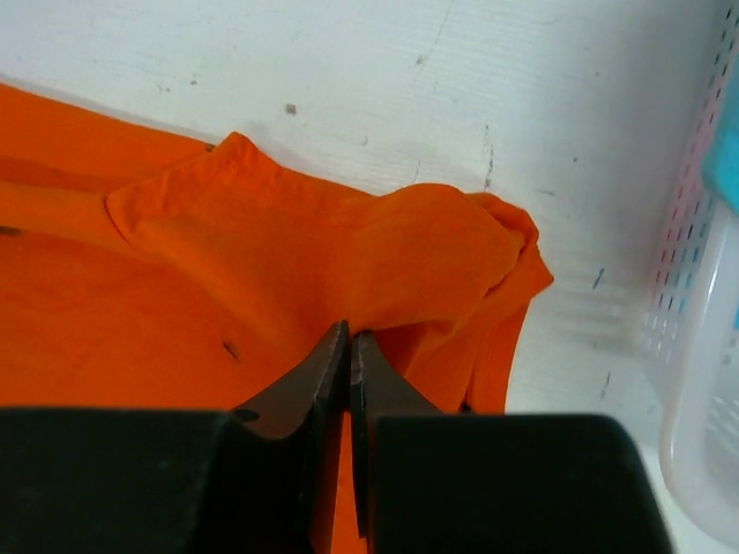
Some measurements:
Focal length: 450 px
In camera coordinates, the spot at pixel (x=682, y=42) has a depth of 9.0 in.
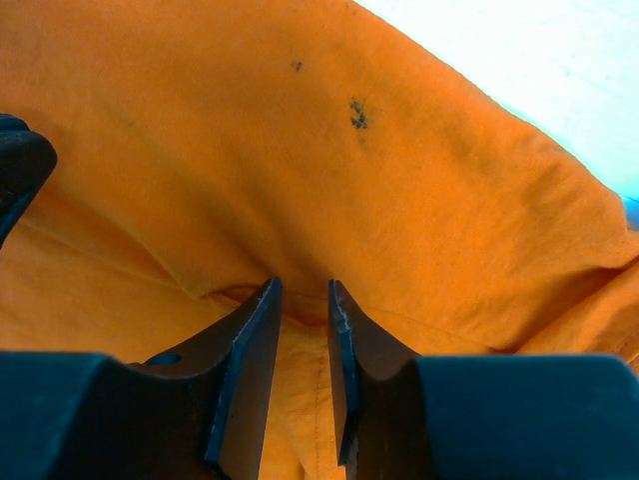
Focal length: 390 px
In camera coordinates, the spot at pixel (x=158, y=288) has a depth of 6.0 in.
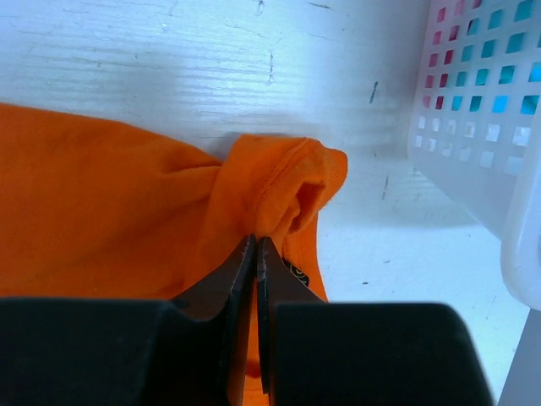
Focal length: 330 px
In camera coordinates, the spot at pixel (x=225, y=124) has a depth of 6.6 in.
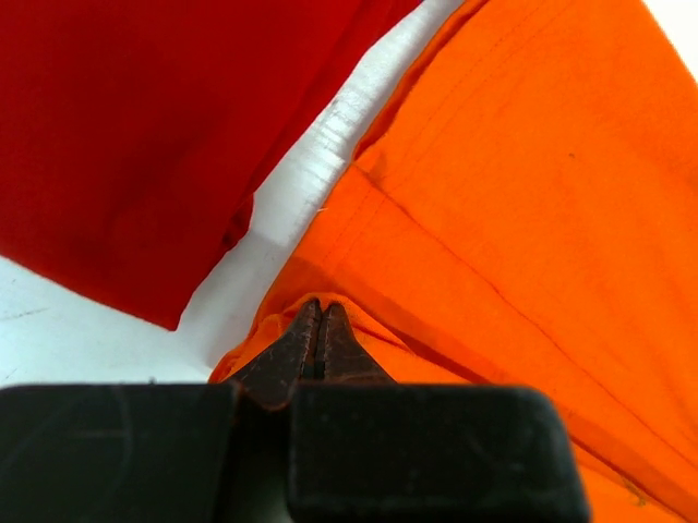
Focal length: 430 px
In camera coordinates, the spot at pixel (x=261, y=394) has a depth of 2.9 in.
